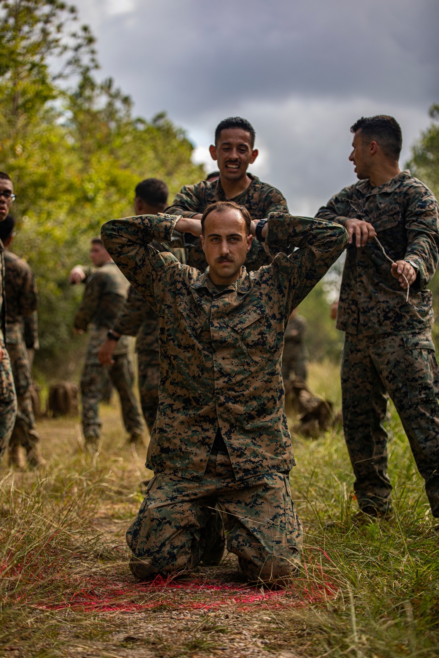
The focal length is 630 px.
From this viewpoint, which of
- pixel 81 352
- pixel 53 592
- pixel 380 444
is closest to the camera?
pixel 53 592

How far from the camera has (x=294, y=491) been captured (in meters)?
4.62

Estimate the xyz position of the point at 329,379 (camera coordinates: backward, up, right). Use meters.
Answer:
(-12.52, -1.00, 2.18)

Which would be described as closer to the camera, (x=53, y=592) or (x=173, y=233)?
(x=53, y=592)

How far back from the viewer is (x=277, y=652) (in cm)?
227

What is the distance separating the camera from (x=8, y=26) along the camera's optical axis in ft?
32.8

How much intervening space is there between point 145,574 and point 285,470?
866mm

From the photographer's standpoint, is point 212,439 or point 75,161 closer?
point 212,439

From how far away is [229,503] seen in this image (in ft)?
10.5

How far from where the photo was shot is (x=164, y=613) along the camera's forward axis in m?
2.66

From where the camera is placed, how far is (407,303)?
146 inches

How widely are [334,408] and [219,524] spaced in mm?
5200

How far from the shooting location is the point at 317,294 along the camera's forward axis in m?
42.1

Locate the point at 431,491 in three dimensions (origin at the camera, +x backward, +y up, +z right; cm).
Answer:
(-355, -92, 120)

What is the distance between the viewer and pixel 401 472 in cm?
456

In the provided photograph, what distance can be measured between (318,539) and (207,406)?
0.97 m

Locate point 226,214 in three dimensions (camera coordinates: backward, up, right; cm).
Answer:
(-330, 60, 4)

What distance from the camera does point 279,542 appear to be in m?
3.07

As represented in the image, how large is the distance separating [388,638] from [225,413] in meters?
1.31

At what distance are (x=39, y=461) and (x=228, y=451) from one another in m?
3.59

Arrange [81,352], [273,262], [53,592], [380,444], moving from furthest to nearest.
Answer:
[81,352]
[380,444]
[273,262]
[53,592]

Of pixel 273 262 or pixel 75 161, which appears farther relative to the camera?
pixel 75 161

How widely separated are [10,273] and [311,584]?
4.32 m
